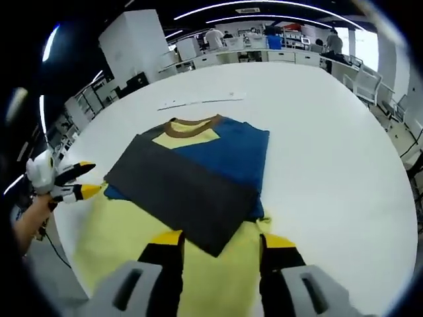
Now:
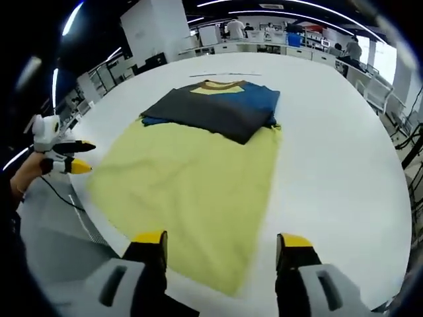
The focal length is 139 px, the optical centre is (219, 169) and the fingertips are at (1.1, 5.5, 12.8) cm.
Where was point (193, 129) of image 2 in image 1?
[153, 219]
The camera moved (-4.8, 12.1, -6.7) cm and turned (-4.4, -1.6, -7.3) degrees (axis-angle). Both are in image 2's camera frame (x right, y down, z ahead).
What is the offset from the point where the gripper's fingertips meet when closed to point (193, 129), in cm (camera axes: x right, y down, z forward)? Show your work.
Same point in image 1: (153, 219)
Lens distortion: too large to triangulate
Depth by eye ≈ 24.1 cm
Right of the camera ≈ -4.6 cm
Down from the camera ≈ -7.3 cm
Offset = (right, down, depth) - fingertips = (-4.6, -7.3, 24.1) - (1.1, 5.5, 12.8) = (-5.7, -12.8, 11.3) cm
If I closed now, would that point be between the fingertips? no
